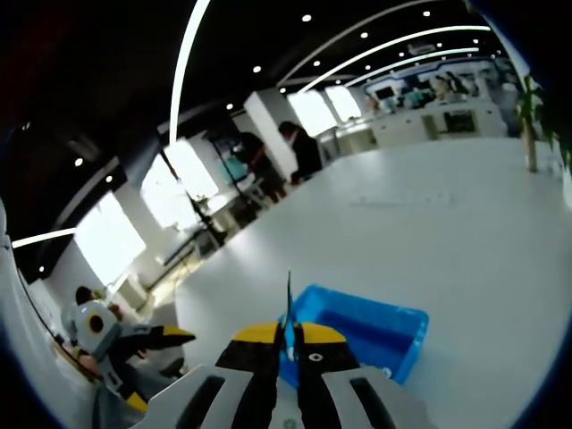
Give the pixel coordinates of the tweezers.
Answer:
[290, 314]

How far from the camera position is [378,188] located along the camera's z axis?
530 millimetres

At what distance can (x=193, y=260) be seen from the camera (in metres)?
3.503

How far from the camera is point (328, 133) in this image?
171.9cm

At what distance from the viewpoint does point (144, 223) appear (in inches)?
132.12

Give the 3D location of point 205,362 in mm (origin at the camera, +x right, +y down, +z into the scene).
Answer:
(-158, 254, 271)

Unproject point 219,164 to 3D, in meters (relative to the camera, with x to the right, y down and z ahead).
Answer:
(-0.779, -0.737, 1.968)

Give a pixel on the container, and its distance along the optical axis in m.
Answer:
(375, 326), 0.197 m

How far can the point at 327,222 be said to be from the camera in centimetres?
51.1

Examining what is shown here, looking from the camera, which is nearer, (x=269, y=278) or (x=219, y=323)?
(x=219, y=323)

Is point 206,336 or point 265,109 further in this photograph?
point 265,109

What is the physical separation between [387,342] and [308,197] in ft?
2.119

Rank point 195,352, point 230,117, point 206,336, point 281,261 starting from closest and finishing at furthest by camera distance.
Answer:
point 195,352 < point 206,336 < point 281,261 < point 230,117

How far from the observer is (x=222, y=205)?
2199 millimetres

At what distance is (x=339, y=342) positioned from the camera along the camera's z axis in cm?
7.5

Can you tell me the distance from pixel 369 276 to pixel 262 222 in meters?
0.576

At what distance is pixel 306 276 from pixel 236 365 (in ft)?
1.051

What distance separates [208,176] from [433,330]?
4508mm

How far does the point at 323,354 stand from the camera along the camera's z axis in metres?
0.067
